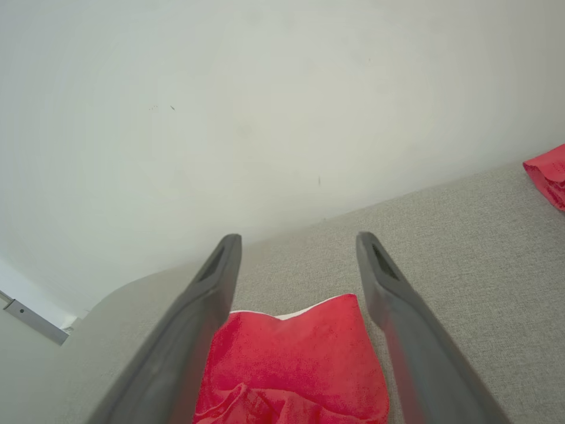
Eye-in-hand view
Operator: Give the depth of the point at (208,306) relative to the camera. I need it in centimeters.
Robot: The depth is 8.3 cm.
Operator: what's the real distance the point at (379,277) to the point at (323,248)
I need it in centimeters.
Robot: Just about 30.3 cm.
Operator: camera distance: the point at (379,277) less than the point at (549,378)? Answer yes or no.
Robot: Yes.
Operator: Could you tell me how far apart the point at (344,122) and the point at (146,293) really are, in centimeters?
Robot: Roughly 47.6 cm in a straight line.
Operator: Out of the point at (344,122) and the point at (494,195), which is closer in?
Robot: The point at (494,195) is the nearer one.
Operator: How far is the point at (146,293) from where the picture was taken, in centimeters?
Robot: It's 55.1 cm away.
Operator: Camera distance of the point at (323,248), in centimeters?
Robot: I'd estimate 38.5 cm.
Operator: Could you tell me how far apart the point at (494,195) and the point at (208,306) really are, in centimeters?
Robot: They're about 35.3 cm apart.
